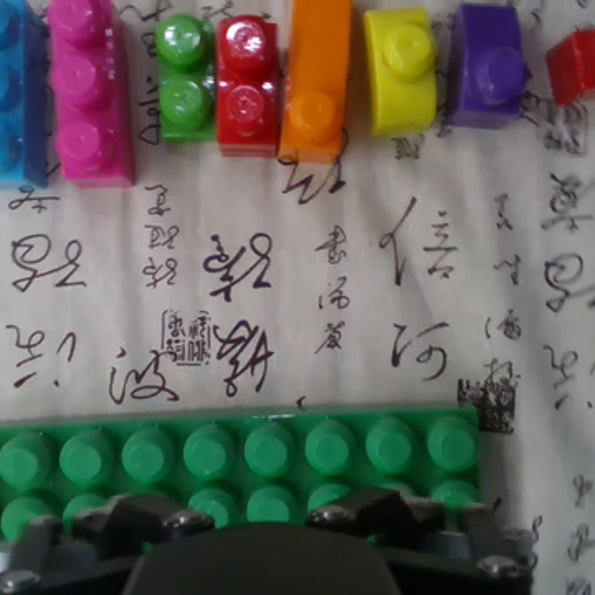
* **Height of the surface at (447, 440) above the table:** 1.6 inches
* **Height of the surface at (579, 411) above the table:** 0.0 inches
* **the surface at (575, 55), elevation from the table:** 1.3 inches
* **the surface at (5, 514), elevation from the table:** 1.4 inches
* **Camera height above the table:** 16.6 inches
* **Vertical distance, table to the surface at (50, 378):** 0.0 inches
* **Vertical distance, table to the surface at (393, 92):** 1.4 inches
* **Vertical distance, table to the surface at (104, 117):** 1.5 inches
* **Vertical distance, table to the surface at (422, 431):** 1.1 inches
